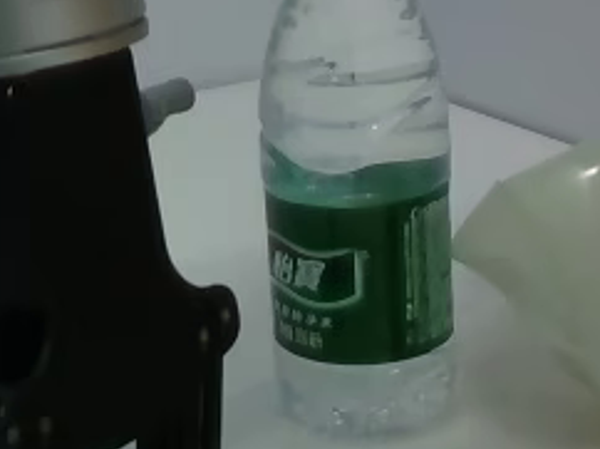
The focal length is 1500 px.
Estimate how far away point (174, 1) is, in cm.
91.4
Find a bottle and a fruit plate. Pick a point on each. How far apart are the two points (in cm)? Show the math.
Bottle: at (353, 117), depth ≈ 44.8 cm
Fruit plate: at (586, 229), depth ≈ 54.0 cm
Difference across the image ≈ 10.3 cm
Depth difference = 54.0 - 44.8 = 9.2 cm
Distance = √(difference across the image² + depth difference²) = √(10.3² + 9.2²) = 13.8 cm
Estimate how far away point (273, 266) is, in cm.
48.5
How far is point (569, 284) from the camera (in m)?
0.53
